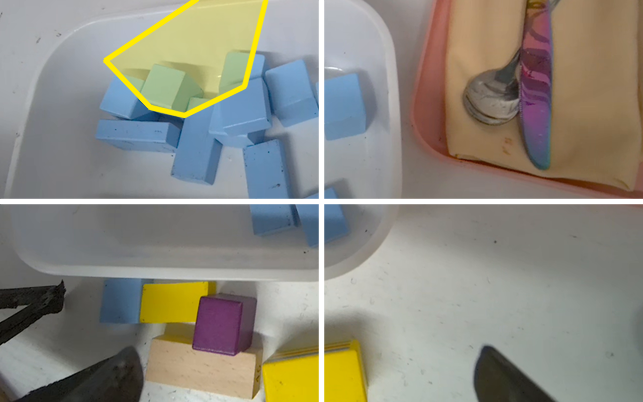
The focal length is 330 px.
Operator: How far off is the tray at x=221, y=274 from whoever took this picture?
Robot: 17.6 cm.
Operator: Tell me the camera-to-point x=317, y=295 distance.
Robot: 23.4 cm.
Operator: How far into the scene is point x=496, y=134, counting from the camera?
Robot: 21.7 cm.
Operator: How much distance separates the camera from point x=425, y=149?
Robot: 23.9 cm.
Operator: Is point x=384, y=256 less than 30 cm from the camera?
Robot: Yes.
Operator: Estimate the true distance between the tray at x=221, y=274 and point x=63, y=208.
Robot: 15.5 cm.
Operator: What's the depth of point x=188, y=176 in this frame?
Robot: 24.3 cm.
